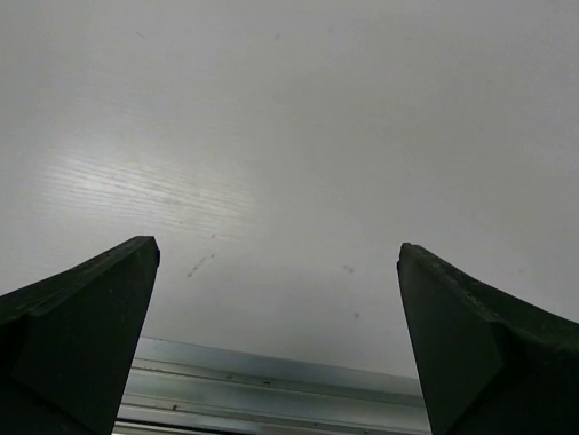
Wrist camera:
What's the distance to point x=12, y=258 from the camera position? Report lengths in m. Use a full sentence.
The range from the camera to point x=12, y=258 is 0.349 metres.

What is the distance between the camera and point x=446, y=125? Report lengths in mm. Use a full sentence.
Point x=446, y=125 lies at roughly 405 millimetres from the camera.

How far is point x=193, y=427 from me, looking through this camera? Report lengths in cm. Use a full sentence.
Looking through the camera, point x=193, y=427 is about 37.8 centimetres away.

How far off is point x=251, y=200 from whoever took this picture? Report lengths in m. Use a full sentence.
Point x=251, y=200 has a depth from the camera of 0.377 metres.

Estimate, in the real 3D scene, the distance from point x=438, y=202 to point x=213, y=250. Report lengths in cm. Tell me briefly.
Straight-line distance, point x=438, y=202 to point x=213, y=250: 20.2 centimetres.

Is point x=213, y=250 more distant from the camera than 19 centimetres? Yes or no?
yes

